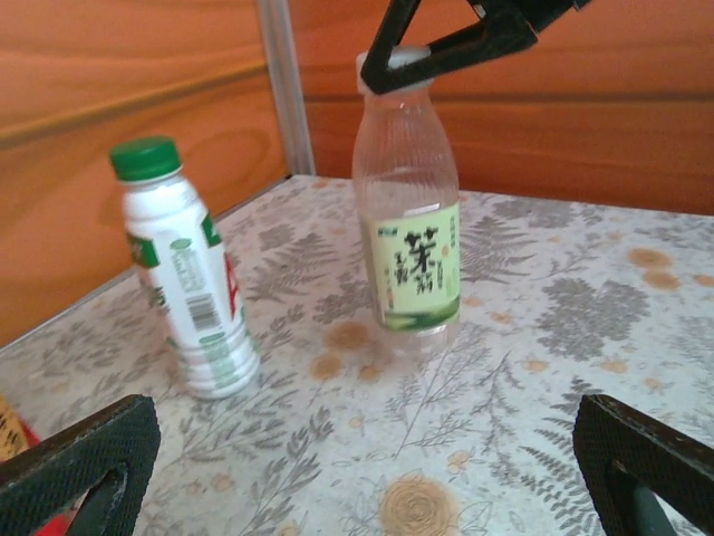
From the camera's viewpoint, the farther of the white cap at (403, 55) and the pale green label at (415, 250) is the pale green label.
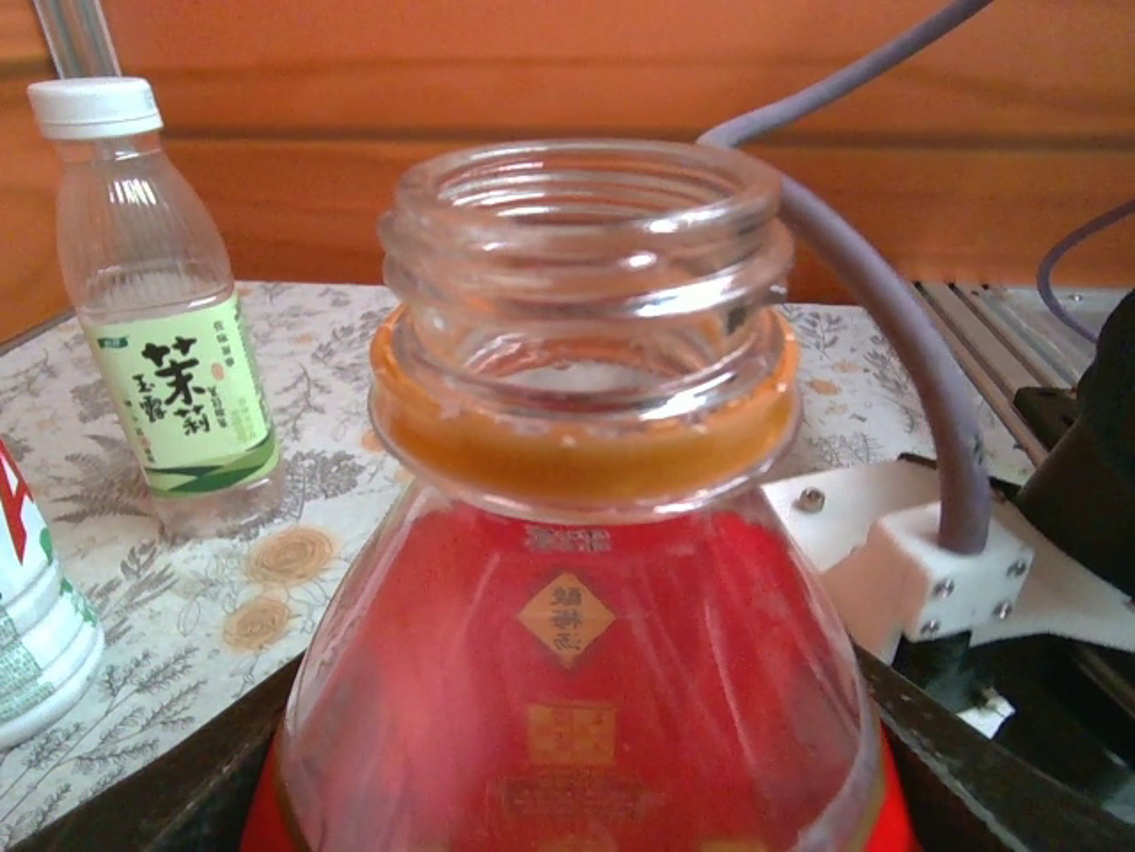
From the camera's viewpoint, the farther of the white cap and the red bottle is the white cap.
